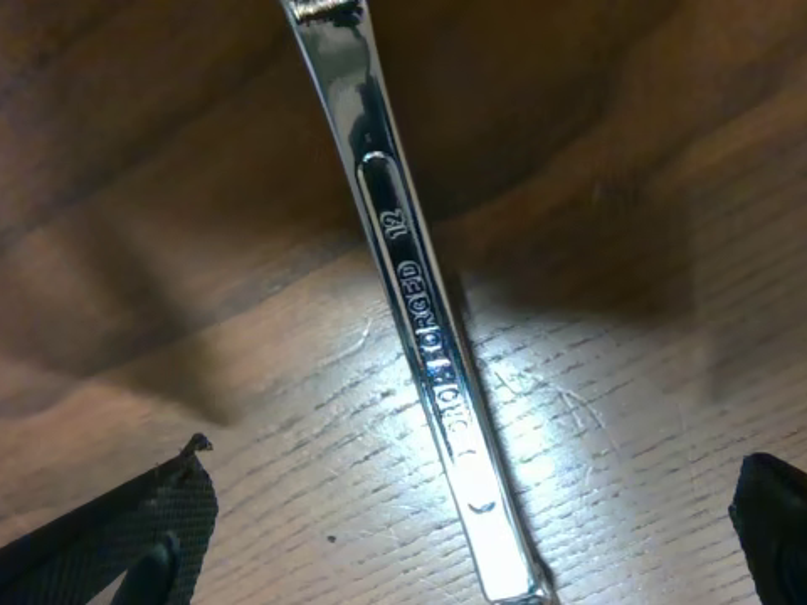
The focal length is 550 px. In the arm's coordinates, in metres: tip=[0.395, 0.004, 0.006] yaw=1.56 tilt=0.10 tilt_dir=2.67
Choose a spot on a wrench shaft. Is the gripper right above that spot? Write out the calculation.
Wrench shaft: pixel (421, 336)
Where the gripper would land: (465, 453)
Error right in the picture: about -0.008 m
Error up in the picture: about 0.025 m
Picture right, in the arm's axes = (cos(yaw), sin(yaw)) = (cos(1.56), sin(1.56)) = (0.011, 1.000)
Picture up, in the arm's axes = (-sin(yaw), cos(yaw)) = (-1.000, 0.011)
Move = error right * picture right + error up * picture up = -0.008 * (0.011, 1.000) + 0.025 * (-1.000, 0.011) = (-0.025, -0.008) m
Goal = tip + move = (0.395, 0.004) + (-0.025, -0.008) = (0.370, -0.004) m
Distance to move = sqrt((-0.025)^2 + (-0.008)^2) = 0.026 m
Lined up (within 0.02 m)? 0.026 >= 0.02, so no
